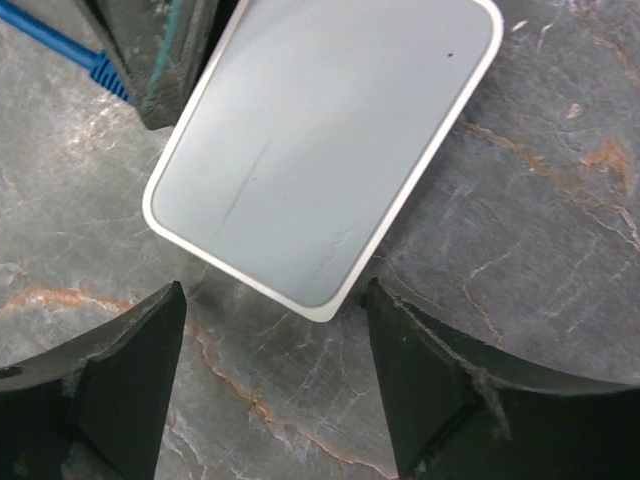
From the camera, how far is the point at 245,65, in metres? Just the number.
0.122

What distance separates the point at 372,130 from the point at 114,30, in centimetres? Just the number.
7.6

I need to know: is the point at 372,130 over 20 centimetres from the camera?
No.

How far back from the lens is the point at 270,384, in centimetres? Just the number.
16.0

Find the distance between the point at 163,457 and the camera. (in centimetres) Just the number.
16.3

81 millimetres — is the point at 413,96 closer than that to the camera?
No.

